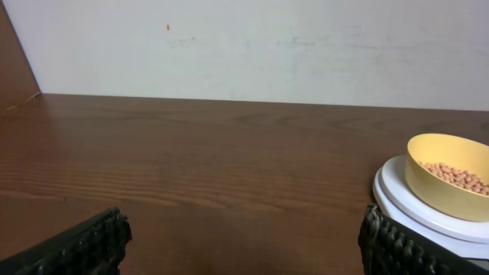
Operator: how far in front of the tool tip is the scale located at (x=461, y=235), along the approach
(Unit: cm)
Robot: Only counting the approach direction, the scale located at (x=461, y=235) is forward of the fingertip plane by 11.3 cm.
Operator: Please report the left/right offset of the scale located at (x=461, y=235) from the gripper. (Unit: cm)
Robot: The sideways correction needed to align the end effector with the scale located at (x=461, y=235) is 22.2 cm to the right.
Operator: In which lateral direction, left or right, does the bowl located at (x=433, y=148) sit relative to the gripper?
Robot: To bring the tool in line with the bowl located at (x=433, y=148), nudge it right.
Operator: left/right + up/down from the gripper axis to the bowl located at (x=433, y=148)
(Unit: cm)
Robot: The sideways and vertical offset from the gripper's axis to the bowl located at (x=433, y=148) is 25.1 cm to the right and 8.6 cm down.
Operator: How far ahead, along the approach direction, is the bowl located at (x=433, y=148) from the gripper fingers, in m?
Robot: The fingertips would draw level with the bowl located at (x=433, y=148) after a forward move of 0.220 m.
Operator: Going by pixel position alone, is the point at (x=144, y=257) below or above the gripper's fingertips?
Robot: The point at (x=144, y=257) appears below the gripper's fingertips in the 2D image.
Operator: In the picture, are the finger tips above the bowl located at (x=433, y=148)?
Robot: No.
